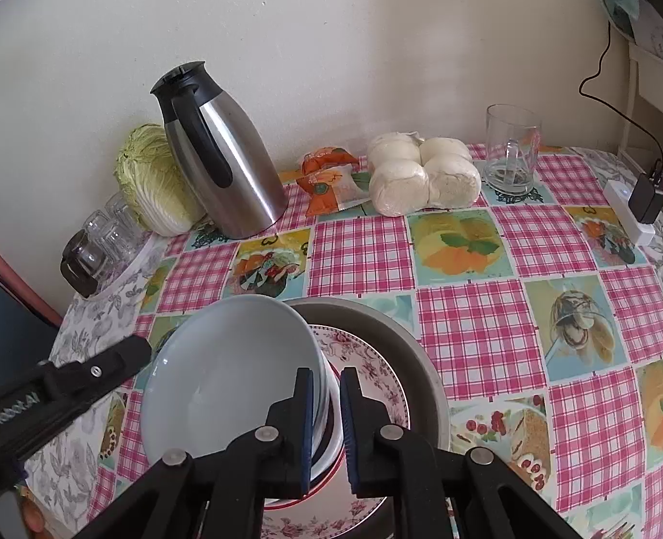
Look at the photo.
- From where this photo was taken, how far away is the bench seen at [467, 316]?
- The depth is 10.9 in.
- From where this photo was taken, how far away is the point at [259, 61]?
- It's roughly 16.0 in from the lens.
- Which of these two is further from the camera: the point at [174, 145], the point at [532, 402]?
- The farther one is the point at [174, 145].
